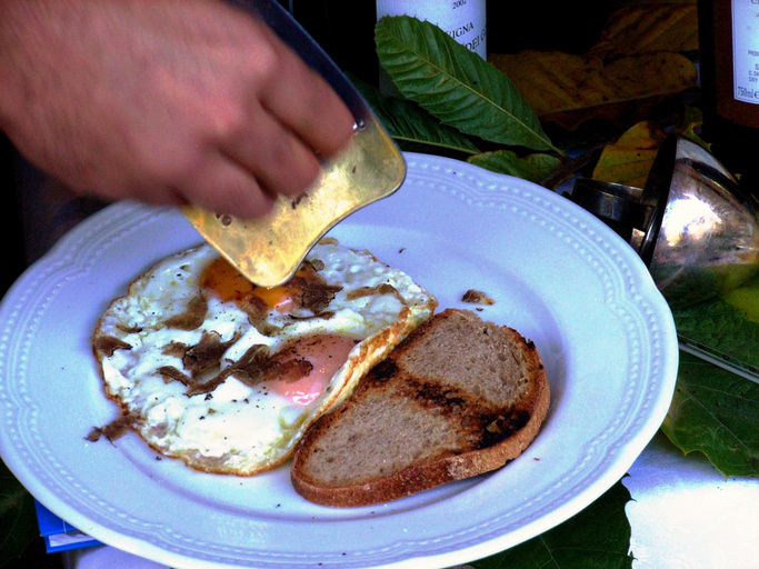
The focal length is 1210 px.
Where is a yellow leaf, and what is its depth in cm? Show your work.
Location: (593, 83)
Edges: (496, 66), (696, 83)
Apparent size = √((696 - 496)² + (83 - 66)²) = 201 px
Physical size ≈ 10.4 cm
Depth = focal length × physical size / apparent size = 1210 × 10.4 / 201 = 62.6 cm
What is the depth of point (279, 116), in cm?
42.6
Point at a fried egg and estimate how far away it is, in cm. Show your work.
Location: (249, 349)
Edges: (106, 392), (432, 299)
Apparent size = √((432 - 106)² + (392 - 299)²) = 339 px
Physical size ≈ 14.3 cm
Depth = focal length × physical size / apparent size = 1210 × 14.3 / 339 = 51.0 cm
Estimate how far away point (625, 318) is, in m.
0.487
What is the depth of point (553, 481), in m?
0.425
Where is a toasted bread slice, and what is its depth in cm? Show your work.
Location: (427, 416)
Edges: (296, 489), (538, 356)
Apparent size = √((538 - 296)² + (489 - 356)²) = 276 px
Physical size ≈ 10.7 cm
Depth = focal length × physical size / apparent size = 1210 × 10.7 / 276 = 46.9 cm
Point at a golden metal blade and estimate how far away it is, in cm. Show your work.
Location: (307, 211)
Edges: (227, 258), (398, 151)
Apparent size = √((398 - 227)² + (258 - 151)²) = 202 px
Physical size ≈ 8.0 cm
Depth = focal length × physical size / apparent size = 1210 × 8.0 / 202 = 47.9 cm
